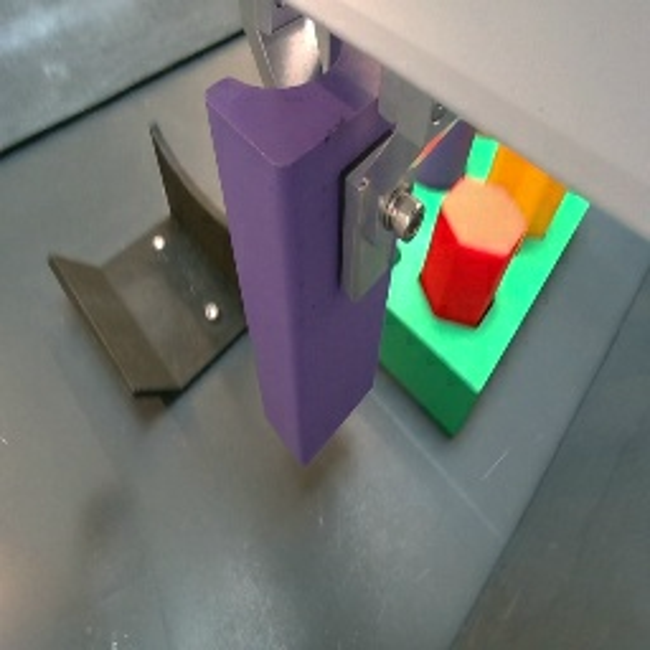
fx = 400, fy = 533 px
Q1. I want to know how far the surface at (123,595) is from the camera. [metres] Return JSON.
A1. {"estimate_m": 0.228}

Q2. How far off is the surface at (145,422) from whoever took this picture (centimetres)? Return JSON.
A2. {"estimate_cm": 27.5}

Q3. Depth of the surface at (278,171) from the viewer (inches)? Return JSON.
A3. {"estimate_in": 4.3}

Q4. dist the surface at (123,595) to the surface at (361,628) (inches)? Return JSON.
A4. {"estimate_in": 5.5}

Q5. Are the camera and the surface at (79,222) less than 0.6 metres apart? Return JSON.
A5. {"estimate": true}

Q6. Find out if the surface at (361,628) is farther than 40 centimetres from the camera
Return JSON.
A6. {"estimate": false}

